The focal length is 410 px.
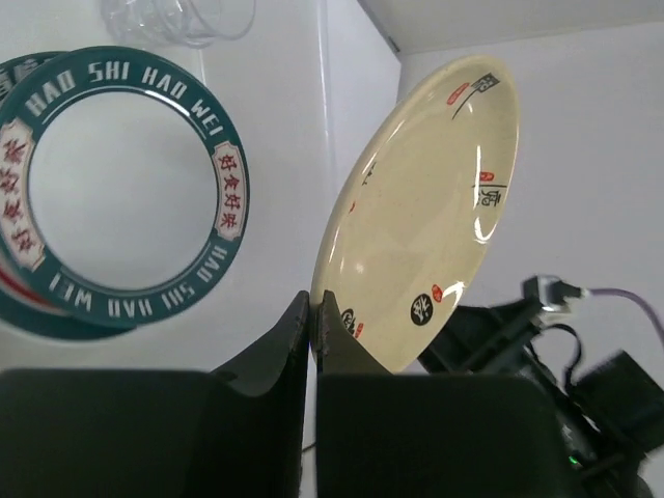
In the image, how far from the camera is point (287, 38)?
13.65 inches

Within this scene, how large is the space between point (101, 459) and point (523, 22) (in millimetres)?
779

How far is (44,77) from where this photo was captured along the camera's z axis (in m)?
0.240

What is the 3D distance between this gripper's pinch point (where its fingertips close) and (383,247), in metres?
0.050

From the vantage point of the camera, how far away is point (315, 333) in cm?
10.2

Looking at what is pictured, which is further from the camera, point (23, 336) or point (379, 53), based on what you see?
point (379, 53)

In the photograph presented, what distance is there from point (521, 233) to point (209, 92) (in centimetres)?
54.1

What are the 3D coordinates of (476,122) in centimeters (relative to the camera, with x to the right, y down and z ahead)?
(6.5, -5.9, 18.3)

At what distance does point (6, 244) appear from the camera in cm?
23.5

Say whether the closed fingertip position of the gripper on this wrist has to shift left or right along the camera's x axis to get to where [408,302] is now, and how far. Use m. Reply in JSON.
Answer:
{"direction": "right", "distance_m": 0.047}

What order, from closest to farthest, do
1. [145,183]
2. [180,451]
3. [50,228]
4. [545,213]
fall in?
[180,451] → [50,228] → [145,183] → [545,213]

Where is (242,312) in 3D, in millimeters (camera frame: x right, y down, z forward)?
(-103, 69, 469)

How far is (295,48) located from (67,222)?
8.89 inches

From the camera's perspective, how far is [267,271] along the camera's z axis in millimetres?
480

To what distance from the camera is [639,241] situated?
0.586 metres

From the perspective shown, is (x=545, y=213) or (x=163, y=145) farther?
(x=545, y=213)

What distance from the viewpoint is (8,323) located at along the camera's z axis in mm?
242

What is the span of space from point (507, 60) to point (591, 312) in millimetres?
442

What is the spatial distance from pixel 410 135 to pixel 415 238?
0.060 metres

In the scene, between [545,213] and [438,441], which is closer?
[438,441]

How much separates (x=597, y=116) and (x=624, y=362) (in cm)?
44.6

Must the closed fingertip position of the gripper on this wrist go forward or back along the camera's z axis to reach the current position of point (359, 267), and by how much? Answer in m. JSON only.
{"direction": "forward", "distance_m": 0.026}

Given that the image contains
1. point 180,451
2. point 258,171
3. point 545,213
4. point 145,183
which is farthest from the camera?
point 545,213

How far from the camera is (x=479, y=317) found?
0.367m

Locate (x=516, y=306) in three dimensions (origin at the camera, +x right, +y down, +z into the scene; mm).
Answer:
(167, 49, 369)

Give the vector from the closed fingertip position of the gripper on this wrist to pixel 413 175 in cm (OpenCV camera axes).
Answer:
(4.1, -5.0, 2.8)

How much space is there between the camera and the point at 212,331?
0.431 m
